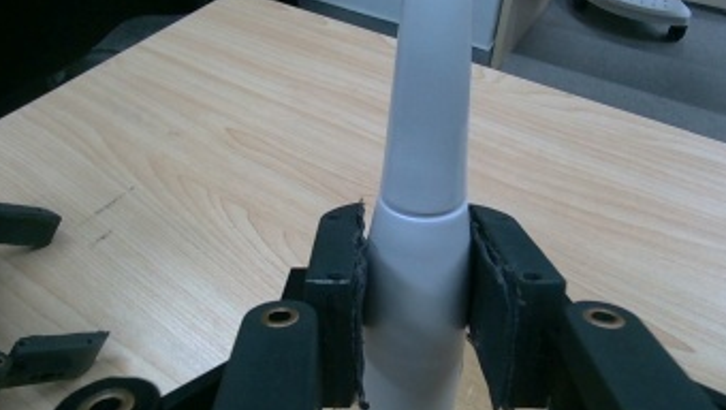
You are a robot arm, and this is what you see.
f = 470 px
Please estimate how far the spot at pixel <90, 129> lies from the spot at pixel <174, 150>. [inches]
roughly 2.9 in
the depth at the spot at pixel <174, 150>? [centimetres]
roughly 34.0 cm
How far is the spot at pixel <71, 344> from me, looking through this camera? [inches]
roughly 8.4 in
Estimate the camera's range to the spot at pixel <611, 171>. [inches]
roughly 12.5 in
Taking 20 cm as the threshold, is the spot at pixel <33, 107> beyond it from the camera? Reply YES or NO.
YES
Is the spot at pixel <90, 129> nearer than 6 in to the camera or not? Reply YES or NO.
NO
